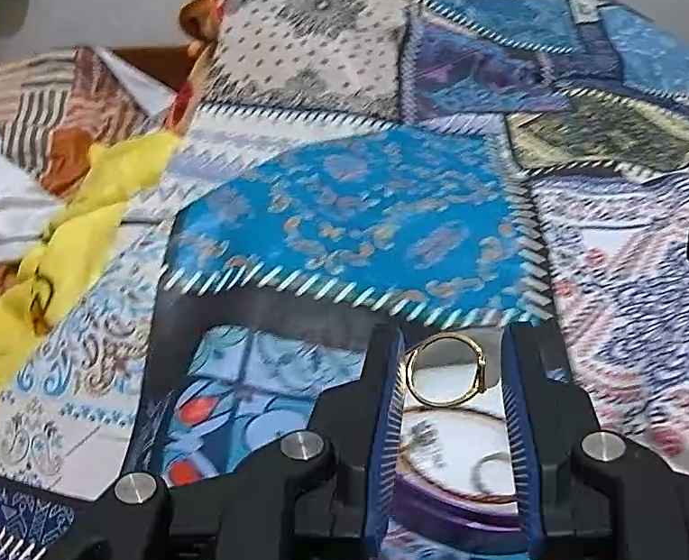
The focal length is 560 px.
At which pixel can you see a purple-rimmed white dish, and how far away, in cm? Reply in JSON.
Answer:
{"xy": [454, 509], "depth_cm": 18.9}

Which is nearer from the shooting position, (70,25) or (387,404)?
(387,404)

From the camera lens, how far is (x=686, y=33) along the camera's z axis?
1.427 metres

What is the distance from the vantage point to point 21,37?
1404 millimetres

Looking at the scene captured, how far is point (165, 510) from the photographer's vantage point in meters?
0.075

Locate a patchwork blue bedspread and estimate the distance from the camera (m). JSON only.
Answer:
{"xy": [363, 215], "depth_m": 0.351}

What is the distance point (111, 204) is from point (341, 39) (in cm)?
32.1

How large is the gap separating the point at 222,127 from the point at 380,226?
293 mm

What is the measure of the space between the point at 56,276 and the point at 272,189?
0.190 metres

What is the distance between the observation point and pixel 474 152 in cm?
46.7

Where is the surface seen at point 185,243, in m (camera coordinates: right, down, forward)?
(-0.094, -0.019, 0.315)

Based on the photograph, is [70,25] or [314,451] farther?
[70,25]

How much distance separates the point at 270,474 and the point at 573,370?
23.6 centimetres

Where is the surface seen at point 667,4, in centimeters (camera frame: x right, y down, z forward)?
(99.2, -85.6, 136.1)

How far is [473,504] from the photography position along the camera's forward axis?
19.2 cm

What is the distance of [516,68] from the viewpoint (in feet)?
2.218

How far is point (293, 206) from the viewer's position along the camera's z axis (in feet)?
1.097

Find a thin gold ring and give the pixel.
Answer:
(445, 370)

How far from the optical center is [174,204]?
45.1cm

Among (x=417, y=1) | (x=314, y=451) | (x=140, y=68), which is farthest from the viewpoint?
(x=140, y=68)
